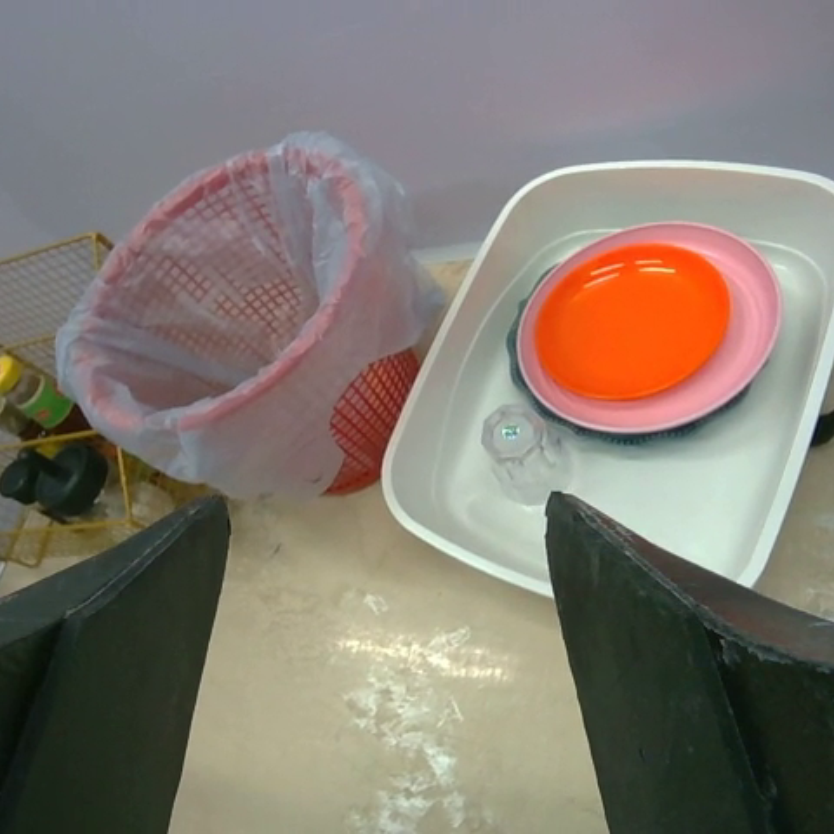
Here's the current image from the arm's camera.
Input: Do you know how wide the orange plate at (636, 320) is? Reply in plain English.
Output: Just about 14.9 centimeters.
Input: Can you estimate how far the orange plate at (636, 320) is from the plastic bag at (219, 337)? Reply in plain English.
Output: Somewhere around 36.6 centimeters.
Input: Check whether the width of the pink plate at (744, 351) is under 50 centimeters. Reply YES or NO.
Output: YES.
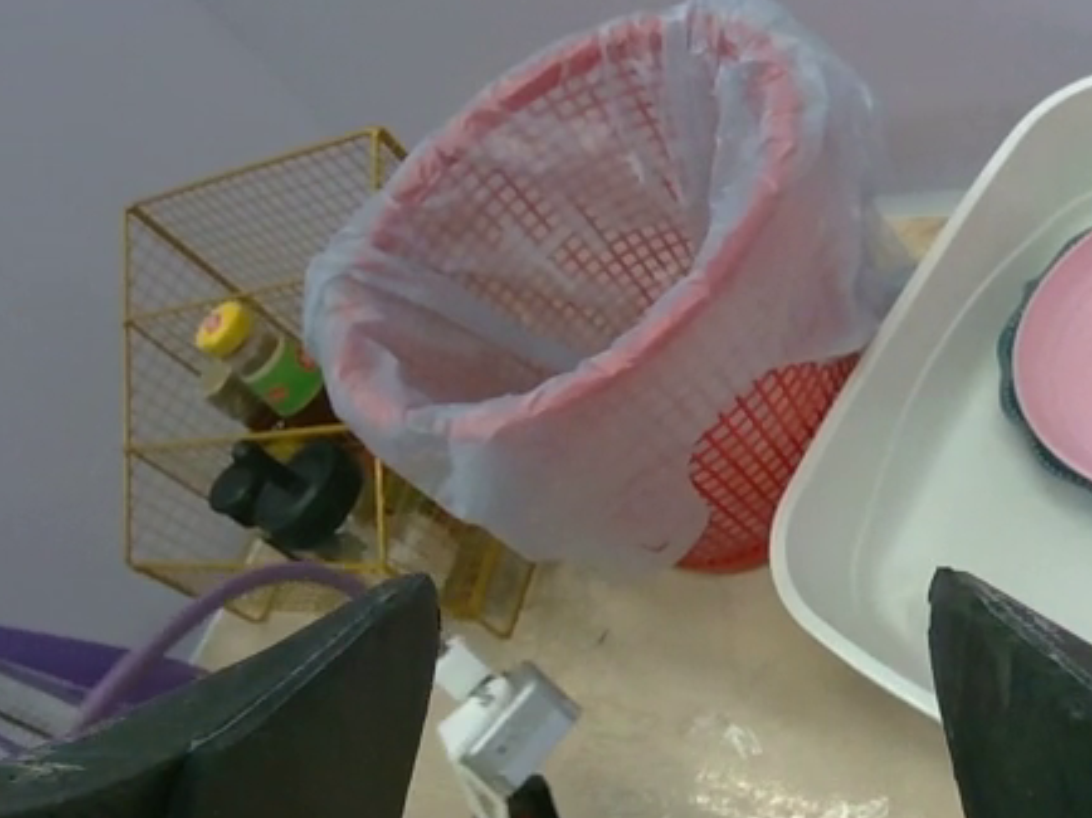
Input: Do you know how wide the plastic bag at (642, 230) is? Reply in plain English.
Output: Just about 26.3 centimeters.
